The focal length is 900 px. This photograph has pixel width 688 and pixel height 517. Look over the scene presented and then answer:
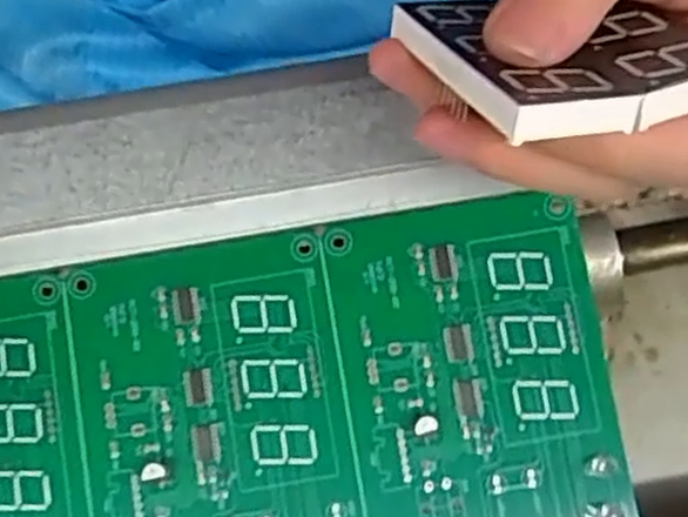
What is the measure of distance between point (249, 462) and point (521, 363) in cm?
8.4

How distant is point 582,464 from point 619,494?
0.013 meters

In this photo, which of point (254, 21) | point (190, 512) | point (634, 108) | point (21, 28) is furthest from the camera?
point (21, 28)

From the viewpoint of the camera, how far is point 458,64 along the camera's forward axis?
189mm

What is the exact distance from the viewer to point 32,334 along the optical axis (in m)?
0.266

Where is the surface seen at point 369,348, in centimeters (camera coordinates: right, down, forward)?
(0.8, 2.6, 26.2)

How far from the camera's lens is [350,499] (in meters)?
0.254

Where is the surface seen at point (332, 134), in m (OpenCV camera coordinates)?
(-0.003, -0.036, 0.263)

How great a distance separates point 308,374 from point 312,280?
2.8 centimetres

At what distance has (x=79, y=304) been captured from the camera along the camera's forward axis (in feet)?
0.877

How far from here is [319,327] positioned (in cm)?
26.3

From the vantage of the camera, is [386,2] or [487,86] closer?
[487,86]

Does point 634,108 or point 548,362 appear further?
point 548,362

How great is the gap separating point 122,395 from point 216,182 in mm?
68

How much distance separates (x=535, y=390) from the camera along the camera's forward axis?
0.258 metres

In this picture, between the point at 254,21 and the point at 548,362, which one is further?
the point at 254,21

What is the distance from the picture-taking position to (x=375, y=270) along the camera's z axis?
26.6cm

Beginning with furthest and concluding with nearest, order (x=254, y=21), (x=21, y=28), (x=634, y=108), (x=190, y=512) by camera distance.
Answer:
(x=21, y=28), (x=254, y=21), (x=190, y=512), (x=634, y=108)

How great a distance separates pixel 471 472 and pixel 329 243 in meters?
0.079

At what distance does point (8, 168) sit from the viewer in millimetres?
263

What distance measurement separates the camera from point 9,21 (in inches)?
17.61

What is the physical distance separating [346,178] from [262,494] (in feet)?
0.311

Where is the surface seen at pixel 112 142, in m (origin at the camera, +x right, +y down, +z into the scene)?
(-0.067, -0.033, 0.264)
